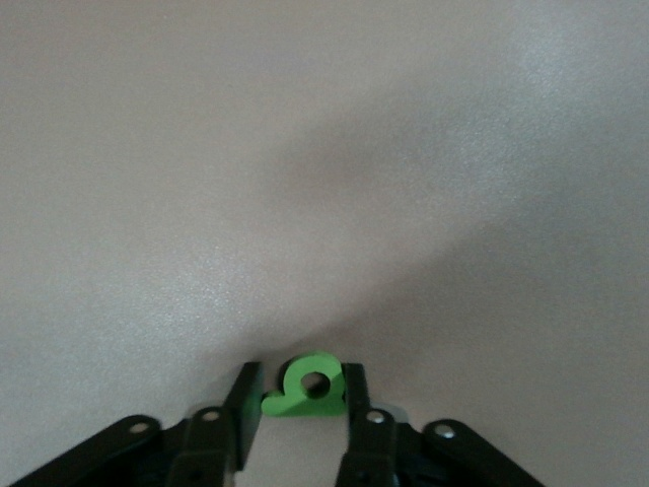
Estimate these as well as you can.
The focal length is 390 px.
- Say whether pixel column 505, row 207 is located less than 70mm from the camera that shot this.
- No.
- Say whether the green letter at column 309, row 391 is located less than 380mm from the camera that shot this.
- Yes.
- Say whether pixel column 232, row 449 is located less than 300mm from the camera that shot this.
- Yes.
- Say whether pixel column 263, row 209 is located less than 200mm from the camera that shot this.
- Yes.
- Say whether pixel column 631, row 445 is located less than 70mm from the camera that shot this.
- No.
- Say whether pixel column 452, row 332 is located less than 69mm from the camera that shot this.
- No.
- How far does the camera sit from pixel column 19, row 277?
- 156mm.
